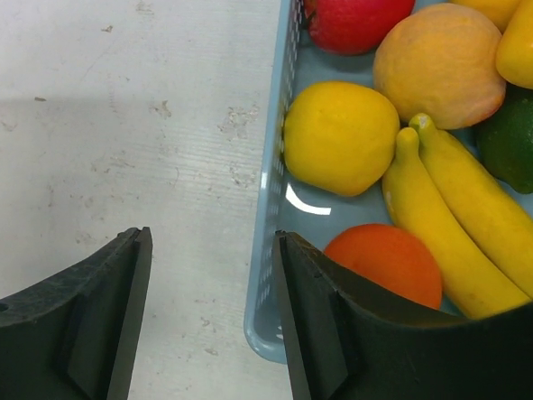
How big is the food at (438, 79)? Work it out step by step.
Actual span ≈ 7.5 cm
Edges: (432, 6), (443, 128)
Apparent span = √((443 − 432)² + (128 − 6)²) = 122 px
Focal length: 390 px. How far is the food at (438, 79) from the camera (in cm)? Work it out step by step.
Depth = focal length × actual span ÷ apparent span = 390 × 7.5 ÷ 122 = 24.0 cm
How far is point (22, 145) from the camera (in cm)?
37.2
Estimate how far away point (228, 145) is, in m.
0.33
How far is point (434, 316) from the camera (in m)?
0.07
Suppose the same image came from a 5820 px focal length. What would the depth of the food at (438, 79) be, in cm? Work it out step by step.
Depth = focal length × actual span ÷ apparent span = 5820 × 7.5 ÷ 122 = 357.8 cm
